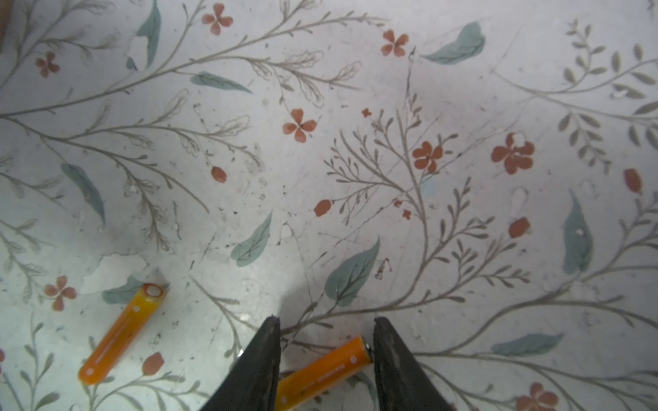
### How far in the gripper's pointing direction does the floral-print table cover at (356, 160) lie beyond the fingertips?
approximately 37 millimeters

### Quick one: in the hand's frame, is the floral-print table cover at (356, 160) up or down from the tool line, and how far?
up 56 millimeters

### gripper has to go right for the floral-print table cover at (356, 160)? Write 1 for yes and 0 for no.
1

